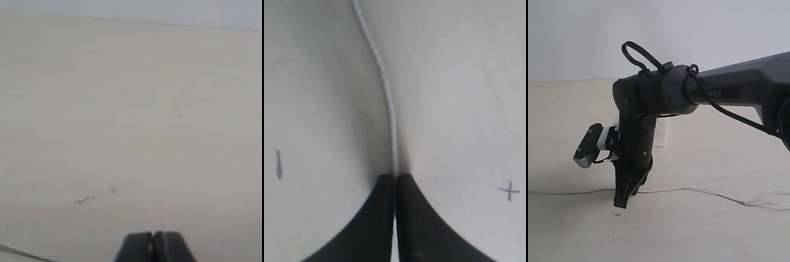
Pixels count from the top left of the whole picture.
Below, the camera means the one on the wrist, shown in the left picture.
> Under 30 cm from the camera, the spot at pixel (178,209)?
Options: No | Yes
No
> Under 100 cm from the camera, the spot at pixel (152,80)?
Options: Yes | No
Yes
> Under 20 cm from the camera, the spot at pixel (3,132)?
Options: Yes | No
No
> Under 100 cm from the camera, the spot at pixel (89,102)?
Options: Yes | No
Yes
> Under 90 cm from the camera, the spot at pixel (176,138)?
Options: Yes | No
Yes
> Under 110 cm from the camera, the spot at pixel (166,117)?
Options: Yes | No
Yes
